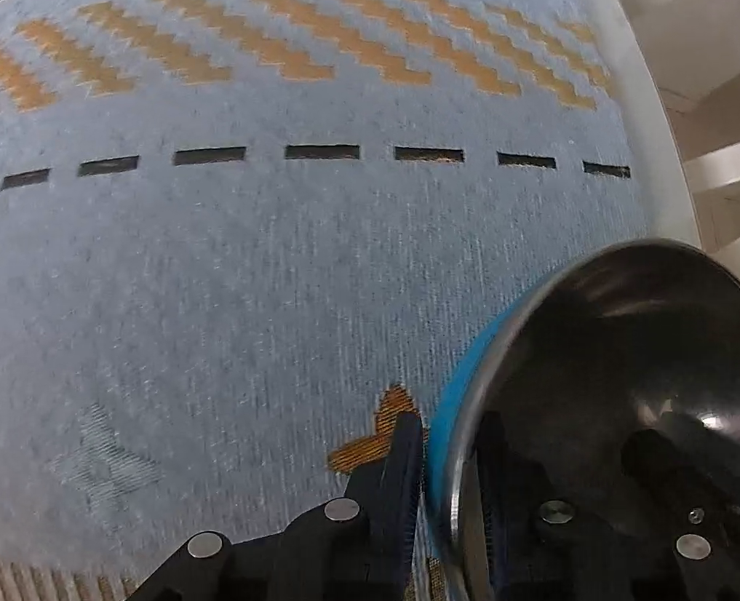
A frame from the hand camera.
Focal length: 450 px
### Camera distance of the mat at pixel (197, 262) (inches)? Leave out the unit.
5.4

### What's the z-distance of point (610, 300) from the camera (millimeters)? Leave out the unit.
116

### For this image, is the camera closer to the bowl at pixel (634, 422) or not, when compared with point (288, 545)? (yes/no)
no

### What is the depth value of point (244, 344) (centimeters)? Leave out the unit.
13.4

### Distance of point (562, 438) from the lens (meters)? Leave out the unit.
0.129

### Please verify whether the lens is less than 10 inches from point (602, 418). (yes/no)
yes

